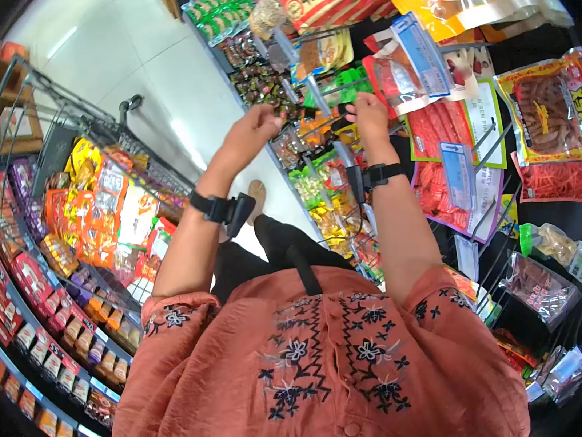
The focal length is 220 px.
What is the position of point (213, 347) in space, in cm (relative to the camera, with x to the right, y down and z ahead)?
(-8.2, 13.6, 19.9)

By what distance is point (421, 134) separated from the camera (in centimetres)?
42.1

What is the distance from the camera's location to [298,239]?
30.63 inches

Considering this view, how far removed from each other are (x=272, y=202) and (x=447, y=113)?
999 millimetres

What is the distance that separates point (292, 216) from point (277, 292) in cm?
84.6

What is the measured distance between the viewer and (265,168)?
3.870 feet

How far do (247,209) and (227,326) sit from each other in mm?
182

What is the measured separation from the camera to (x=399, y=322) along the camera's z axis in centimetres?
20.6

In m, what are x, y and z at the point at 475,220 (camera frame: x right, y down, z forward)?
(0.355, 0.005, 0.323)

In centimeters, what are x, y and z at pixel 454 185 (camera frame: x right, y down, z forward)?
(19.3, -3.8, 21.0)

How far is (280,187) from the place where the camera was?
118.7 centimetres

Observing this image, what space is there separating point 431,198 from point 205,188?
0.457 meters

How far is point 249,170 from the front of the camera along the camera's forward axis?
117.9 centimetres

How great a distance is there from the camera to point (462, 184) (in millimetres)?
195

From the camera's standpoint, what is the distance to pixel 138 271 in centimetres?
61.6

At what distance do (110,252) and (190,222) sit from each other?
22.05 inches

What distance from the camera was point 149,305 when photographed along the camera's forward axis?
0.802 feet

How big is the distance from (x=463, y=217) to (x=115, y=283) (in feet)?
3.263
